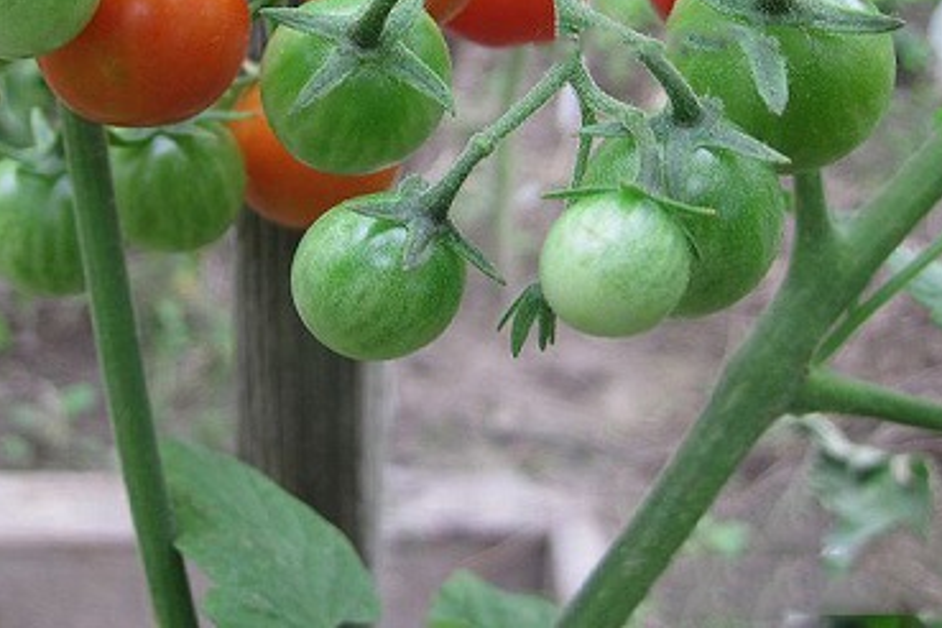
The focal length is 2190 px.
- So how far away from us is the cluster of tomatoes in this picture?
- 30 centimeters.
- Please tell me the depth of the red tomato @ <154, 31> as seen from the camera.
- 31 centimeters.
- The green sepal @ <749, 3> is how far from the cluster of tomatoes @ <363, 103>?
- 5 centimeters.
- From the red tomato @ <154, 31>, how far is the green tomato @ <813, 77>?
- 9 centimeters.
